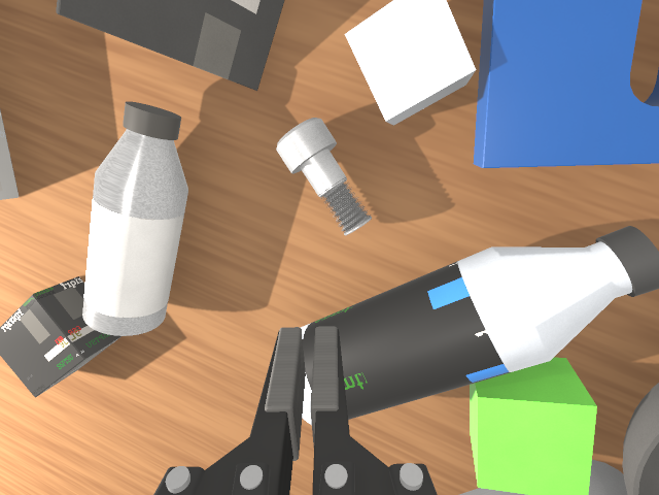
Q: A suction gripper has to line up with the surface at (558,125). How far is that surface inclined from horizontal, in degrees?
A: 0
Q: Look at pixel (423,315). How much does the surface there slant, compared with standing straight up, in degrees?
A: 47
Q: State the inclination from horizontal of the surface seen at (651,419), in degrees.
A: 79
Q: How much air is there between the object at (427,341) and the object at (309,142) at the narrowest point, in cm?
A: 4
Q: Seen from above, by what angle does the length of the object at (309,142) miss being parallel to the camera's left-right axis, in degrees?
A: 55
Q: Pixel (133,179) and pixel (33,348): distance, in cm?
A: 19
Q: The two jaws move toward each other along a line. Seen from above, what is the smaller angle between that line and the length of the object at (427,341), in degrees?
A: 28
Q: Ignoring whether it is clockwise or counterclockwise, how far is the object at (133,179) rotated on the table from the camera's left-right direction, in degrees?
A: 71
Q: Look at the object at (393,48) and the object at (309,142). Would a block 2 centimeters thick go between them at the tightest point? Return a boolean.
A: true
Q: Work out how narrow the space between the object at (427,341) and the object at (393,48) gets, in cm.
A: 8
